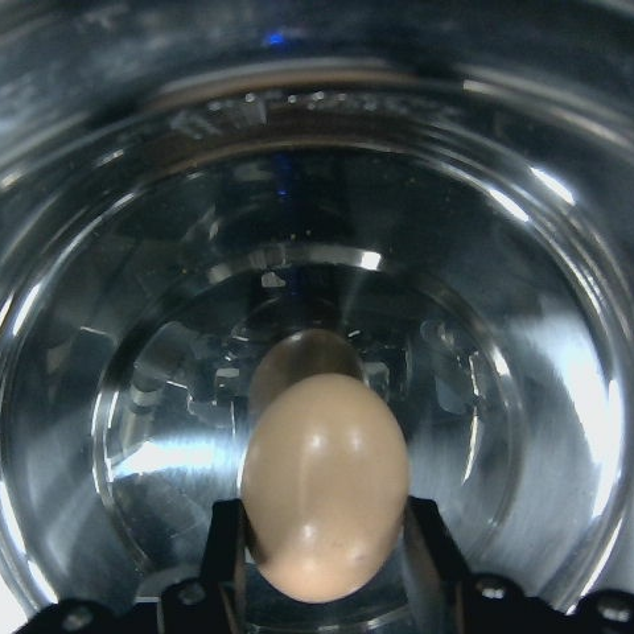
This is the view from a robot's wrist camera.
Input: What's the depth to the egg @ 325,469?
Output: Approximately 147 millimetres
Input: width check, the egg @ 325,469 vs 20 millimetres: is it wider
Yes or no?
Output: Yes
